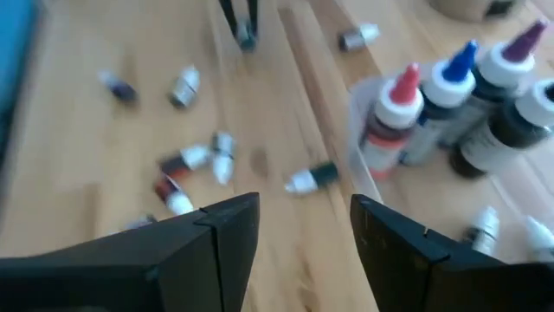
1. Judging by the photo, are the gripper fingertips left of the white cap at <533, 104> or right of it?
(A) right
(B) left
B
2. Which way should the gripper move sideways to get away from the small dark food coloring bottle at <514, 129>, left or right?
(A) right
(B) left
B
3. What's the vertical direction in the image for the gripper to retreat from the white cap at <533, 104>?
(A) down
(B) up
A
